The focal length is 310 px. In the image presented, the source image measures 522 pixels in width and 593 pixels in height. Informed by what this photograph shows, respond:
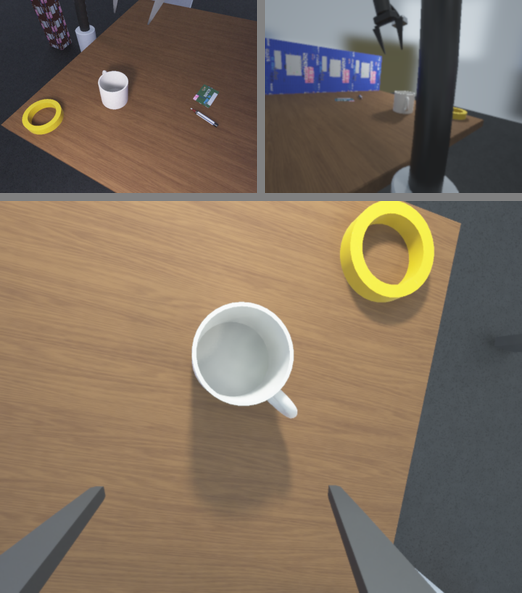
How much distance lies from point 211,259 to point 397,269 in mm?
218

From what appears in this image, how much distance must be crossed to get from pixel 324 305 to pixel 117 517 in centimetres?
31.5

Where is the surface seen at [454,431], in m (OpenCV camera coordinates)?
(0.922, 0.168, 1.501)

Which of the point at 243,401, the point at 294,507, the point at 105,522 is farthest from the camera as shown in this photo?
the point at 294,507

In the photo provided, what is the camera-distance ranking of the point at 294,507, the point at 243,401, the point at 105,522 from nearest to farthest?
1. the point at 243,401
2. the point at 105,522
3. the point at 294,507

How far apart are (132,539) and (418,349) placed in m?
0.389

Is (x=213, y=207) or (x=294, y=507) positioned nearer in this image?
(x=213, y=207)

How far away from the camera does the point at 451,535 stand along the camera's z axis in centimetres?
153.5

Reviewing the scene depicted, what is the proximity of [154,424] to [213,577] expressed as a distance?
0.181m

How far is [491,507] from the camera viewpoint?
157.7 centimetres

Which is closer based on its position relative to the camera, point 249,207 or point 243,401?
point 243,401

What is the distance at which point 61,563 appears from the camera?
0.312 metres

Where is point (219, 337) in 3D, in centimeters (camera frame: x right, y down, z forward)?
(-4.3, -6.2, 32.8)

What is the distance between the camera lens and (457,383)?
1.489 meters

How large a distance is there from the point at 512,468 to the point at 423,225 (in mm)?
1745

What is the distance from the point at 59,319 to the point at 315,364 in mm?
262

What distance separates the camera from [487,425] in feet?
5.055

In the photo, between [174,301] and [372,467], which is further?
[372,467]

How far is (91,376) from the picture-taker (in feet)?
1.009

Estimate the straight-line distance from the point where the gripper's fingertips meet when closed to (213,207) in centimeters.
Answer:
31.5

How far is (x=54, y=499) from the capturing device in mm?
307

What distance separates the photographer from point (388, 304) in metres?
0.373

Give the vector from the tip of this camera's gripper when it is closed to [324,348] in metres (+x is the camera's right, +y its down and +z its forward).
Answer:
(0.086, -0.087, 0.253)

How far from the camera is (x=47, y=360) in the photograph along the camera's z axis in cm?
29.8

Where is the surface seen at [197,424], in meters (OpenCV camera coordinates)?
(-0.068, 0.029, 0.332)

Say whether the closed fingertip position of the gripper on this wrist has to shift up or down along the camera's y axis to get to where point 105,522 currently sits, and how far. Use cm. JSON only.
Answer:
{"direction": "down", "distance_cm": 9.5}

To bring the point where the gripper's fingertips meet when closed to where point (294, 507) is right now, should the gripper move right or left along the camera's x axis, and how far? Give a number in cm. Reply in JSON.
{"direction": "right", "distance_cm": 5.4}
